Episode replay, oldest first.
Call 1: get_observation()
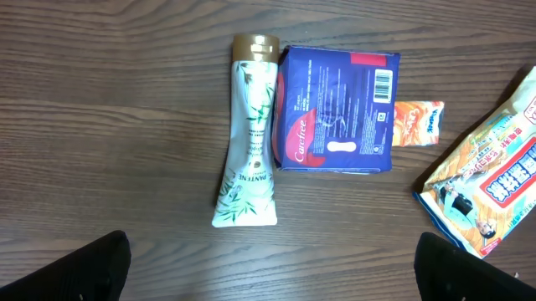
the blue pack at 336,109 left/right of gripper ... Right
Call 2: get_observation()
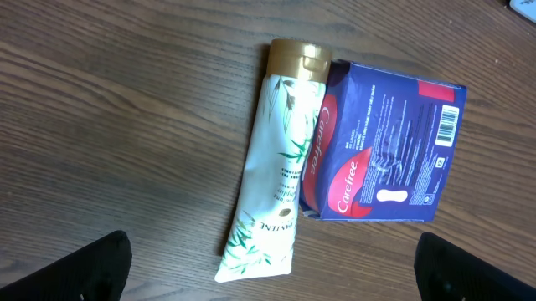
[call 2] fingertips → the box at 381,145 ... 146mm
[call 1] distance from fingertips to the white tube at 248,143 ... 191mm
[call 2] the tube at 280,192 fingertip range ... 115mm
